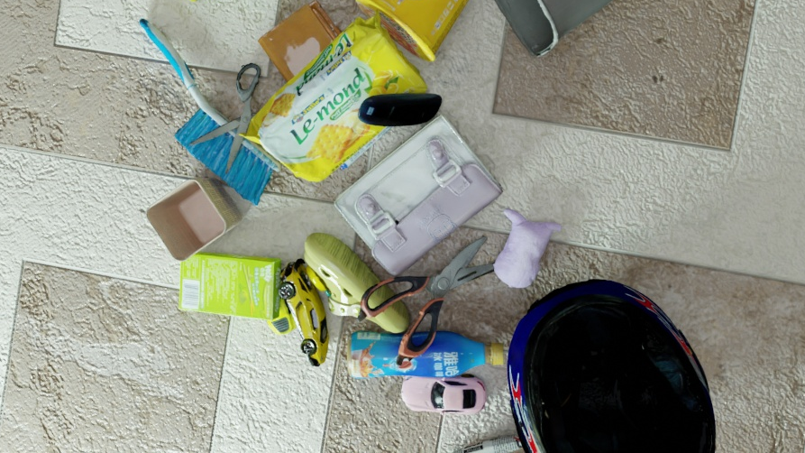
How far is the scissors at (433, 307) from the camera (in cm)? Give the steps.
Opposite edges: (366, 318), (485, 237)
True span across the line of sight: about 19.9 cm
Span in pixels = sqrt((485 - 366)^2 + (318 - 237)^2) = 144 px
Focal length: about 830 px
Depth = focal length * true span / span in pixels = 830 * 19.9 / 144 = 114.7 cm
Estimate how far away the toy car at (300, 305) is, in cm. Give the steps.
Opposite edges: (287, 264), (325, 358)
True span across the line of sight: about 14.5 cm
Span in pixels = sqrt((325 - 287)^2 + (358 - 264)^2) = 101 px
Depth = focal length * true span / span in pixels = 830 * 14.5 / 101 = 119.2 cm
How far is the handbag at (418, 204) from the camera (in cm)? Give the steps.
Opposite edges: (362, 239), (472, 152)
True span across the line of sight: about 19.7 cm
Span in pixels = sqrt((472 - 362)^2 + (239 - 152)^2) = 140 px
Depth = focal length * true span / span in pixels = 830 * 19.7 / 140 = 116.8 cm
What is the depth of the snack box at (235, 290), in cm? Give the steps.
Opposite edges: (179, 282), (277, 289)
True span across the line of sight: about 14.2 cm
Span in pixels = sqrt((277 - 179)^2 + (289 - 282)^2) = 98 px
Depth = focal length * true span / span in pixels = 830 * 14.2 / 98 = 120.3 cm
